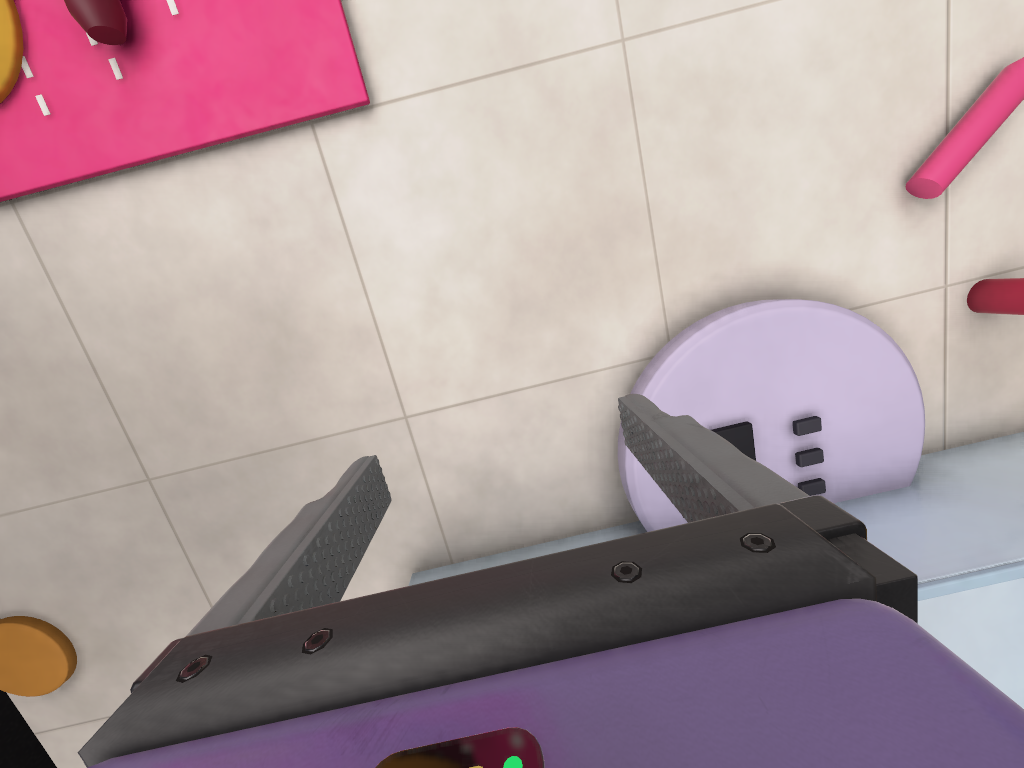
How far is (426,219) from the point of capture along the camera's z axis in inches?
15.72

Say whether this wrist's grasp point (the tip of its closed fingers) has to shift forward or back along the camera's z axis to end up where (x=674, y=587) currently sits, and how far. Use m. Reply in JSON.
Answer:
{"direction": "back", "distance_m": 0.125}

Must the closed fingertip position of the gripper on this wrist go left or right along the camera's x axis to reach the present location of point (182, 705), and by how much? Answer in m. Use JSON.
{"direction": "left", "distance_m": 0.043}

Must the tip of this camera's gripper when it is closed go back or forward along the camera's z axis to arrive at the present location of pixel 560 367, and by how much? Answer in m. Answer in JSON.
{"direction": "forward", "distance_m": 0.254}

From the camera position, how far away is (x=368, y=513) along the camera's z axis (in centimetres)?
16.0

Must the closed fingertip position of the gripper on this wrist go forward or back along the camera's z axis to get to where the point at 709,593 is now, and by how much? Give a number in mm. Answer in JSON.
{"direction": "back", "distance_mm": 128}

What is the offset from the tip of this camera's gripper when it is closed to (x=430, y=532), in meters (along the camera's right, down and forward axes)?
(-0.093, 0.147, 0.295)

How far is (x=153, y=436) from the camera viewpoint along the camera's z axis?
0.44 metres

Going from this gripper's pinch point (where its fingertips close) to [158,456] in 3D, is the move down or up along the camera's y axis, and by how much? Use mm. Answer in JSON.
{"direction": "down", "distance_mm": 51}

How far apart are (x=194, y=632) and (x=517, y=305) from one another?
0.37 meters

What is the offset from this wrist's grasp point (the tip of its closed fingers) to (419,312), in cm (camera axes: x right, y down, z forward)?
(-9.2, -10.5, 23.7)

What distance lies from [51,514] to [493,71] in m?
0.68

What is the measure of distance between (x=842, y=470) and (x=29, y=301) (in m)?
0.85

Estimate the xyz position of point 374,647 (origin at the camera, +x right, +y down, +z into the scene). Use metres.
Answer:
(-0.021, 0.040, 0.060)

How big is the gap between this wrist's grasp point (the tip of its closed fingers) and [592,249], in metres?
0.29

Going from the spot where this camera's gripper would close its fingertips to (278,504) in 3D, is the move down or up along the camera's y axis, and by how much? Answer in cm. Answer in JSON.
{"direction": "down", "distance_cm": 10.9}

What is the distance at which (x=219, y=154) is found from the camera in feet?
1.25

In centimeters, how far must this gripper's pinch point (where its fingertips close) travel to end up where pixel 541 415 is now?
26.9

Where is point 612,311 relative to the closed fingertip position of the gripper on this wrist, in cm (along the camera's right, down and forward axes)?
(11.1, -10.7, 24.2)

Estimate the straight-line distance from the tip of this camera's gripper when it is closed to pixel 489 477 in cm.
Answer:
29.3
